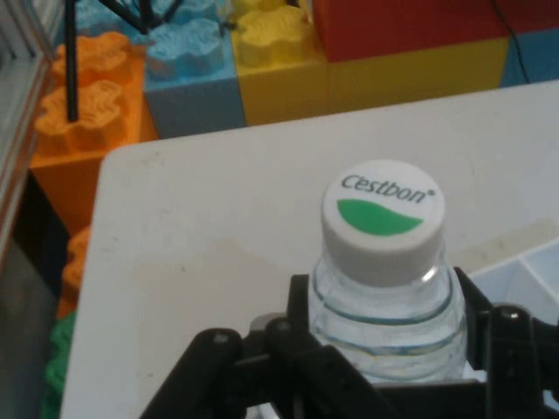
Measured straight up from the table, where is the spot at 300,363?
approximately 266 millimetres
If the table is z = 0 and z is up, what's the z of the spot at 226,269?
approximately 0 millimetres
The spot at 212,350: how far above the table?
approximately 255 millimetres
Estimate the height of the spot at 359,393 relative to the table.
approximately 272 millimetres
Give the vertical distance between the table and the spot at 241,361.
approximately 251 millimetres
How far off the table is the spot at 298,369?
approximately 264 millimetres
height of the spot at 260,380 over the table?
approximately 246 millimetres
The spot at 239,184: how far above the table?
approximately 0 millimetres
